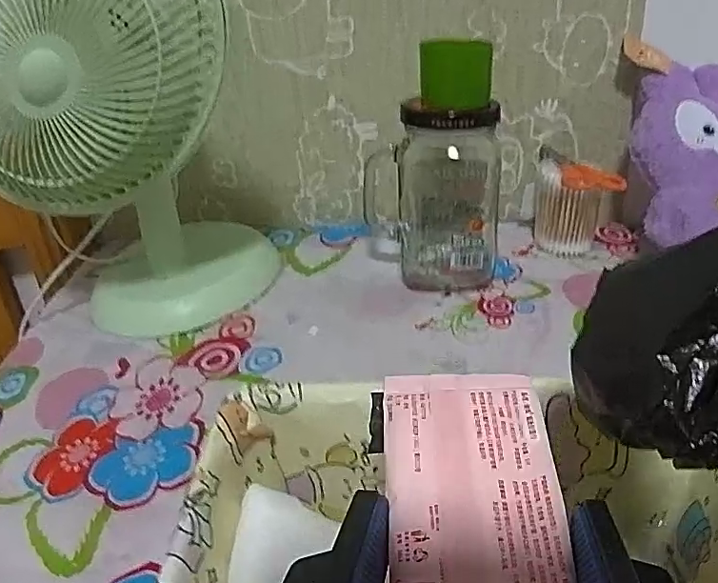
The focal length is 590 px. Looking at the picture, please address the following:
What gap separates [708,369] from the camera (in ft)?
0.297

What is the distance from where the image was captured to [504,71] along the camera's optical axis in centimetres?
49.5

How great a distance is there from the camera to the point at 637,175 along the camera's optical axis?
490 mm

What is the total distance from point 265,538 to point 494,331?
0.861ft

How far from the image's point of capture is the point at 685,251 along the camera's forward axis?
98 mm

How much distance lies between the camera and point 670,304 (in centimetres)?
9.6

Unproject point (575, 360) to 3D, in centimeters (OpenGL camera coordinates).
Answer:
(4.5, -1.4, -11.6)

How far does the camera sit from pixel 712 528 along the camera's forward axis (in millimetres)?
179

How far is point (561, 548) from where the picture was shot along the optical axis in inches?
4.07

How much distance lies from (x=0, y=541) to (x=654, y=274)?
34.0cm

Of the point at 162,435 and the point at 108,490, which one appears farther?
the point at 162,435

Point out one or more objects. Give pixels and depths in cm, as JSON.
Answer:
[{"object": "fabric bin", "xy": [708, 552], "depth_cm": 17.8}, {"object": "pink pack", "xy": [485, 552], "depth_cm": 10.5}]

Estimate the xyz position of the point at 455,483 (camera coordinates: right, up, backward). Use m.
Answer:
(0.020, -0.041, -0.119)

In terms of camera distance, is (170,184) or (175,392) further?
(170,184)

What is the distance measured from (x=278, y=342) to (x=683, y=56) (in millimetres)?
442

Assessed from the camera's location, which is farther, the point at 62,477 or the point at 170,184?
the point at 170,184

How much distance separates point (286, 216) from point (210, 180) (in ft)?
0.281

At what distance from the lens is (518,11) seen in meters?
0.465
